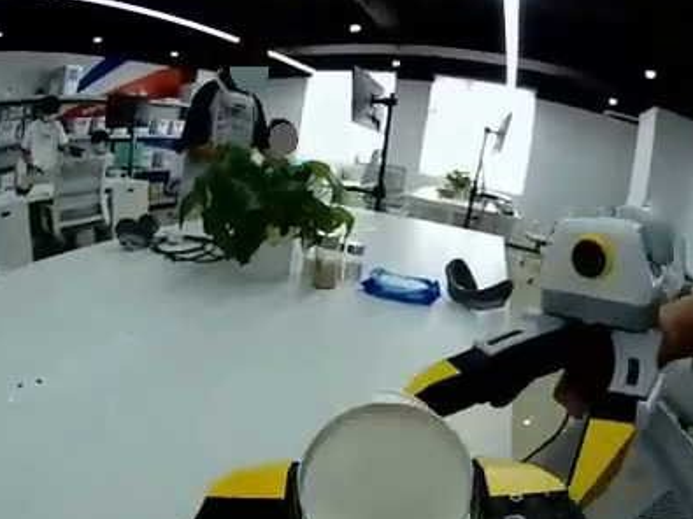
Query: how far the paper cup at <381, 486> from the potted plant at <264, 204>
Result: Straight line: 68.3 cm.
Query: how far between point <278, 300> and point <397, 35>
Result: That's roughly 496.6 cm.
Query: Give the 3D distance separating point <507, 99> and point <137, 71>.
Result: Close to 577.9 cm.
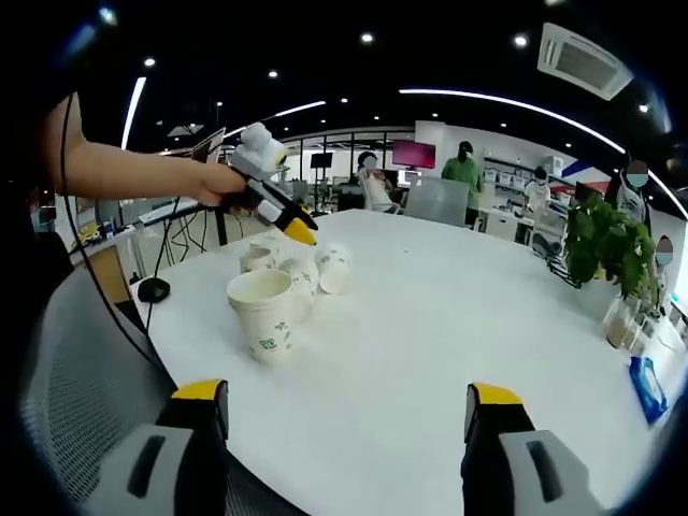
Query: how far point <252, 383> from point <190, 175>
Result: Straight line: 26.6 cm.
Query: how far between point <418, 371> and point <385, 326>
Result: That's roughly 7.6 cm.
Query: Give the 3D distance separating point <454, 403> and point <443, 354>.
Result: Close to 6.7 cm.
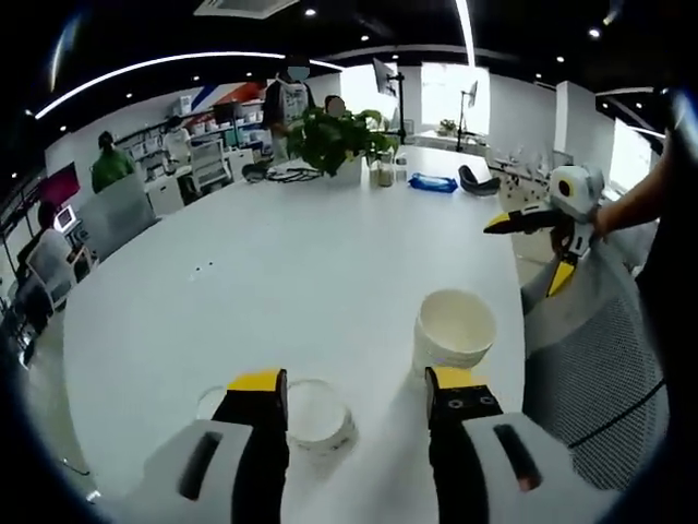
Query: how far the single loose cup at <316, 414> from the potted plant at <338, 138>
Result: Straight line: 69.1 cm.
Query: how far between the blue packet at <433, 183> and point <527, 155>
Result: That's roughly 488.2 cm.
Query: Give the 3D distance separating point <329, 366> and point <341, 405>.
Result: Close to 11.4 cm.
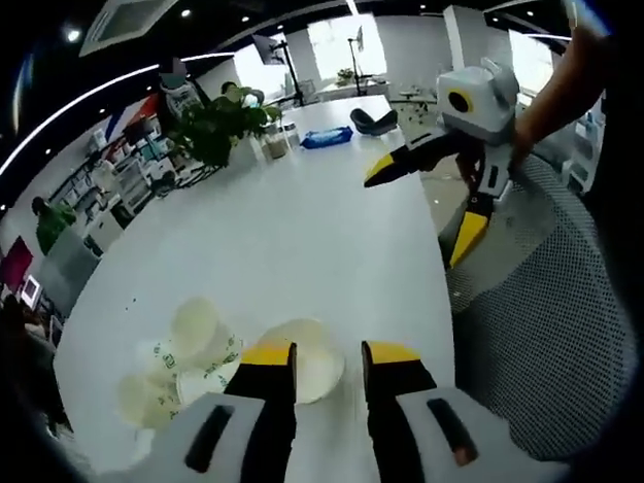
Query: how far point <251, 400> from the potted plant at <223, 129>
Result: Straight line: 70.2 cm.
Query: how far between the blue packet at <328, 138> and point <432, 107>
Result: That's roughly 437.4 cm.
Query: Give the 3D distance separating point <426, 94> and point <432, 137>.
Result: Close to 437.5 cm.
